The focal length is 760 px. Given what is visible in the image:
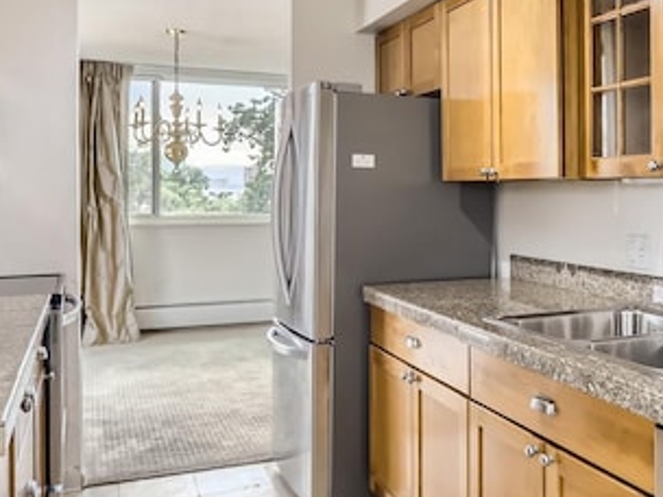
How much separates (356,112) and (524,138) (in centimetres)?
78

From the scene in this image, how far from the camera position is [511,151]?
2.69 metres

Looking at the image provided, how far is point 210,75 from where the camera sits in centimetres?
729

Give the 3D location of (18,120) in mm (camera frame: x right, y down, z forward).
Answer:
(-1318, -563, 3512)

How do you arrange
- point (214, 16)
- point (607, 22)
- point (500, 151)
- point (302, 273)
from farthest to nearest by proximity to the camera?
point (214, 16) > point (302, 273) > point (500, 151) > point (607, 22)

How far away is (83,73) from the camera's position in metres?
6.89

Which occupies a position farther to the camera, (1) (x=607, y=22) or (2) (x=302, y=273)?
(2) (x=302, y=273)

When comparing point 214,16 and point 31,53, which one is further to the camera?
point 214,16

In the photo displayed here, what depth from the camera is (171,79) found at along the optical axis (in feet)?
23.9

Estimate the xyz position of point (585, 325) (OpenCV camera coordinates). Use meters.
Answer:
(0.82, 0.25, 2.39)

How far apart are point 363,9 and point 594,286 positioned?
199 centimetres

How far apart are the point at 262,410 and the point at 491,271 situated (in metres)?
1.98

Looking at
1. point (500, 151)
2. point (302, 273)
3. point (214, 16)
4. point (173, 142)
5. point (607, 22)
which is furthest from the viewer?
point (173, 142)

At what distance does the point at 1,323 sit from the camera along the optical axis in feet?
7.33

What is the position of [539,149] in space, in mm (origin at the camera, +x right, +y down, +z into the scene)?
(711, -338, 2511)

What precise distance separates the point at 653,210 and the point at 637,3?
70cm

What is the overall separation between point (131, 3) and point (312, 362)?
2772mm

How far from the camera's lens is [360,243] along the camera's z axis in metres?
3.14

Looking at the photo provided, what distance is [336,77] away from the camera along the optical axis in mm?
3989

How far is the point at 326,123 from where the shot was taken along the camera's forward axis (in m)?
3.12

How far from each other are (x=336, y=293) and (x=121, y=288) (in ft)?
14.0

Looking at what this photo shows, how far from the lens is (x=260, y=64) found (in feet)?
22.8

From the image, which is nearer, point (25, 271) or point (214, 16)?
point (25, 271)
